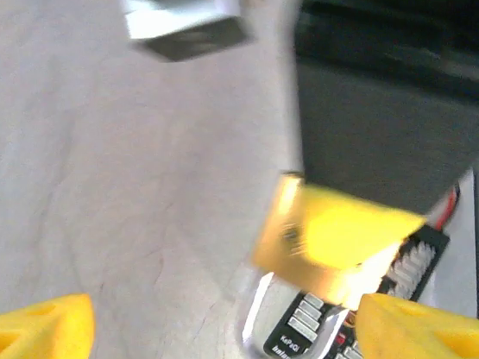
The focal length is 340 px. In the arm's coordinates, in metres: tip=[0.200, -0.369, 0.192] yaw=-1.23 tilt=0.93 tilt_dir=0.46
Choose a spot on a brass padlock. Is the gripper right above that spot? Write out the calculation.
Brass padlock: pixel (330, 244)
Where the gripper would land: (245, 327)
Offset right in the picture ≈ 0.033 m
Offset up in the picture ≈ 0.021 m
Picture right, in the arm's axes = (cos(yaw), sin(yaw)) = (cos(-1.23), sin(-1.23)) = (0.334, -0.942)
Picture up, in the arm's axes = (-sin(yaw), cos(yaw)) = (0.942, 0.334)
Move = offset right × picture right + offset up × picture up = 0.033 × (0.334, -0.942) + 0.021 × (0.942, 0.334) = (0.031, -0.024) m
New position = tip + move = (0.200, -0.369) + (0.031, -0.024) = (0.231, -0.393) m
Length of the move = √(0.031² + (-0.024)²) = 0.039 m
Lined up (within 0.02 m)? 0.039 ≥ 0.02, so no
